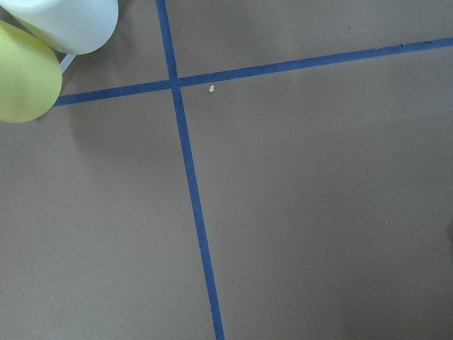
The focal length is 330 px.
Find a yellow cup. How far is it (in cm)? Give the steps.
Pixel: (30, 71)
Edge pixels: (31, 35), (31, 120)
Size in pixels = 120 - 35 = 85 px
Actual size ~ 6.5 cm
Distance from the camera = focal length * actual size / size in pixels = 330 * 6.5 / 85 = 25.2 cm
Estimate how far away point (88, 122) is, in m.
0.358
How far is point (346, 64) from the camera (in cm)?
37.8
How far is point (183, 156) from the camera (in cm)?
36.9
